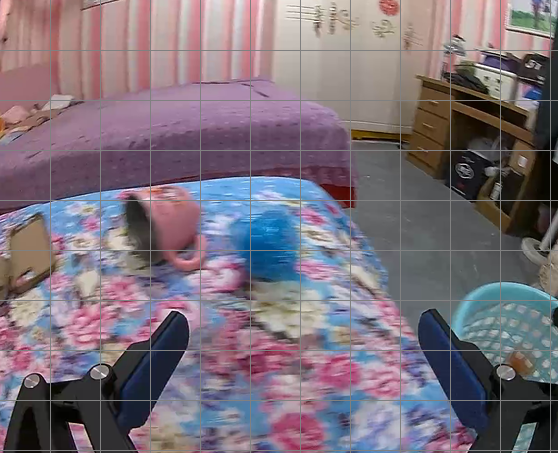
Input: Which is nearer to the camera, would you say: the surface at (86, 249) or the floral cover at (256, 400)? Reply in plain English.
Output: The floral cover at (256, 400) is nearer.
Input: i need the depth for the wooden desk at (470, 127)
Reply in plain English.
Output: 160.6 cm, roughly.
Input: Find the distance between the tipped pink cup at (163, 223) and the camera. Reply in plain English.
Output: That's 25.4 cm.
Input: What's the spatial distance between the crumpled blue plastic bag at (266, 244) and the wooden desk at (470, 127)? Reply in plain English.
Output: Somewhere around 208.3 cm.
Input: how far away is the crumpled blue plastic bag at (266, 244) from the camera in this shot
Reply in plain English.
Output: About 23.8 cm from the camera.
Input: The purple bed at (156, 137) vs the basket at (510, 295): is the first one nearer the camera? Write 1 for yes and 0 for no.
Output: 0
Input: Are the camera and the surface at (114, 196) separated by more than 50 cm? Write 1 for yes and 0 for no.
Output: 0
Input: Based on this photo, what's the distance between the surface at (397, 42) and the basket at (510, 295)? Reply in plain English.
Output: About 265.3 cm.
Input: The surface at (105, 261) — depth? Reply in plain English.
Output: Maybe 27.6 cm.
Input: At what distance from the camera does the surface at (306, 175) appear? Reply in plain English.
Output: 101.8 cm from the camera.
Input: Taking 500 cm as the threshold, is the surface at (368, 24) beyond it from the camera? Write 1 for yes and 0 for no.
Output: 0
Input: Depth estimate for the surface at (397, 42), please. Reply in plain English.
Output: Its depth is about 202.6 cm.
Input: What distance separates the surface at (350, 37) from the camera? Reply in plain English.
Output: About 195.3 cm.
